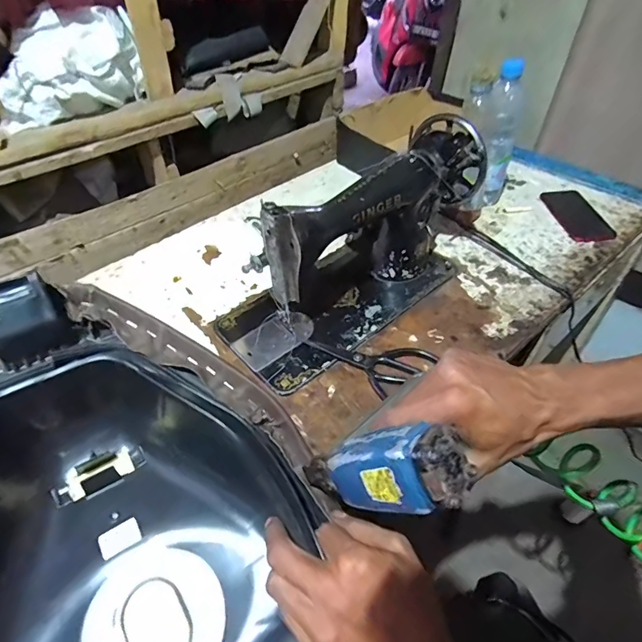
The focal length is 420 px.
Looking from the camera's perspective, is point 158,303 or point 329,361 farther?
point 158,303

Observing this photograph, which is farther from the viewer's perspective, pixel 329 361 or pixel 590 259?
pixel 590 259

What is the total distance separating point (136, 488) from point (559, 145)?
1155 mm

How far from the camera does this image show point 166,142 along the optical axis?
895 mm

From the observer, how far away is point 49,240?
2.597ft

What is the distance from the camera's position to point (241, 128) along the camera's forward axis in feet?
3.401

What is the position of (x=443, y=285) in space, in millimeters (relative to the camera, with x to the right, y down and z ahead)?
(192, -56, 665)

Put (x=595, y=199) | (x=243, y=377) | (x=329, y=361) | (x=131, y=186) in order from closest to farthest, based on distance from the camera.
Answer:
(x=243, y=377), (x=329, y=361), (x=595, y=199), (x=131, y=186)

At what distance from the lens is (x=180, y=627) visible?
31.9cm

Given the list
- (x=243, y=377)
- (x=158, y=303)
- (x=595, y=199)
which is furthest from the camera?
(x=595, y=199)

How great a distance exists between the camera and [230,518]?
363mm

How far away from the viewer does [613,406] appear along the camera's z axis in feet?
1.035

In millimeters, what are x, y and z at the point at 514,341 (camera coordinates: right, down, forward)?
(270, 28, 588)

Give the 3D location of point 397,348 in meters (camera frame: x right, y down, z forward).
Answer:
(0.103, 0.037, 0.569)

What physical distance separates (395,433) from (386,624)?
125mm

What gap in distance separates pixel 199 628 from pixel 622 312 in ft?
4.097

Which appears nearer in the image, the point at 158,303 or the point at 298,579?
the point at 298,579

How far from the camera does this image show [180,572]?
33.8 centimetres

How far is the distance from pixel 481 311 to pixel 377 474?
418 millimetres

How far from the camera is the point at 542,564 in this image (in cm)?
100.3

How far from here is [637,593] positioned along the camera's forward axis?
0.988 metres

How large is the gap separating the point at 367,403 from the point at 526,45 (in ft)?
2.920
